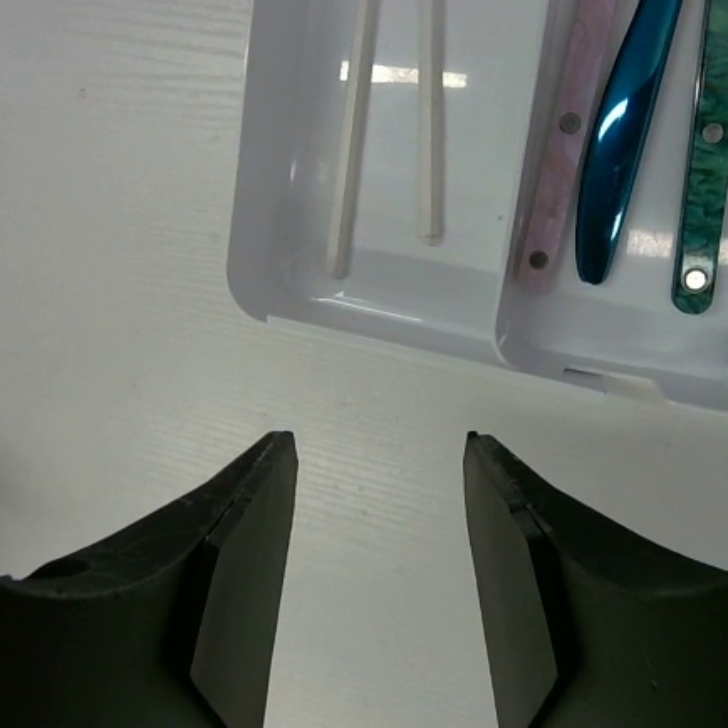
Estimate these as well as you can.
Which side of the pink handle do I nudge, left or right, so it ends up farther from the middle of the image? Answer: left
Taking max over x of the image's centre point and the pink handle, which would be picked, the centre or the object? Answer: the object
